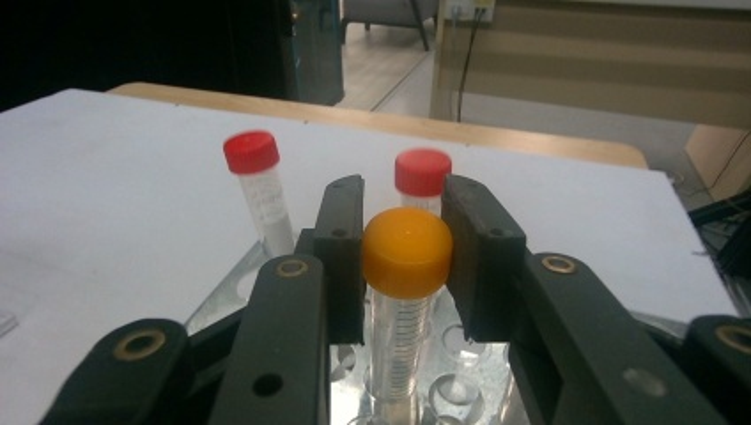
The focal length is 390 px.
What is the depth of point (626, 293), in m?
0.26
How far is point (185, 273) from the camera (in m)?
0.28
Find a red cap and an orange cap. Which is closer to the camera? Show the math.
Red cap: pixel (252, 153), depth ≈ 15.1 cm
Orange cap: pixel (402, 280), depth ≈ 8.5 cm
Comparison: 8.5 < 15.1
Closer to the camera: orange cap
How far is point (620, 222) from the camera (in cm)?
32.7
